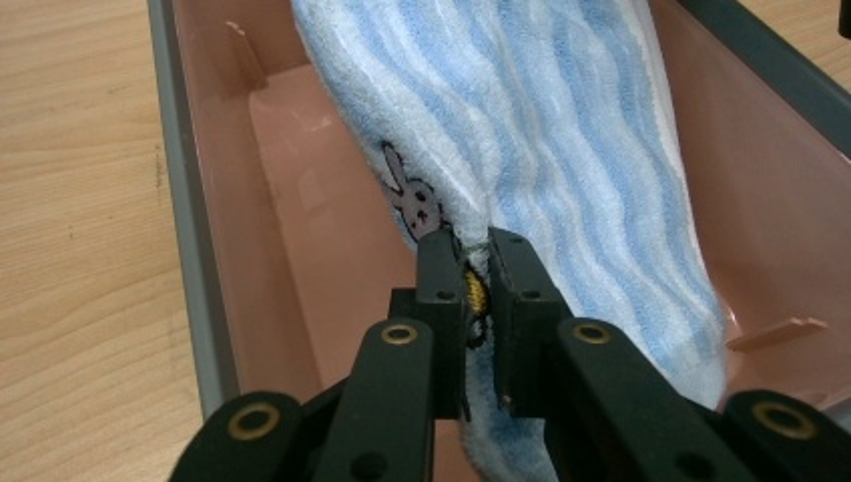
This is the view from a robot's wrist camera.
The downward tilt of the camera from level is 62°.
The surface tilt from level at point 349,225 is 0°.
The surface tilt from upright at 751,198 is 6°.
